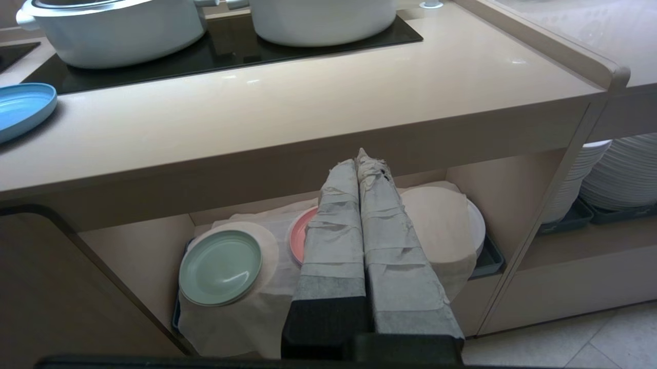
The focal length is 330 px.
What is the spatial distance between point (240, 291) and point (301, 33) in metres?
0.537

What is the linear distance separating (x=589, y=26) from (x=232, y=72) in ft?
2.231

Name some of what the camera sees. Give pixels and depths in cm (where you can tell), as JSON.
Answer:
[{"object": "draped white cloth", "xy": [241, 313], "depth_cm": 70.8}, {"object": "pink plate", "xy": [300, 238]}, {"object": "mint-green plate", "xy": [220, 267], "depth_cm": 75.9}]

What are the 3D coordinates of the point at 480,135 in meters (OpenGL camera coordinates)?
(0.210, 0.071, -0.462)

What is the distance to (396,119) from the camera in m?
0.432

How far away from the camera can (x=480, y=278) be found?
77.6 cm

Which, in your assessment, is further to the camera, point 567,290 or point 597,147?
point 567,290

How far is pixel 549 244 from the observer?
32.83 inches

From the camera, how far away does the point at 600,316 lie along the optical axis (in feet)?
3.569

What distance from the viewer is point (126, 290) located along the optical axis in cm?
56.9

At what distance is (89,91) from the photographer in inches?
22.88

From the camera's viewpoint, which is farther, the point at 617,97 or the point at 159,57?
the point at 159,57

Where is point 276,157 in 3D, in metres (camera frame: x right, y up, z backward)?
(-0.070, 0.037, -0.422)

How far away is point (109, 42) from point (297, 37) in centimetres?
34.3

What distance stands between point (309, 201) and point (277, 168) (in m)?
0.494

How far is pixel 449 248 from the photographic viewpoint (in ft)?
2.508

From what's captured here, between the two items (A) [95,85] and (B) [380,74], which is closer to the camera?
(B) [380,74]

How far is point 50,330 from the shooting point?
0.587 metres
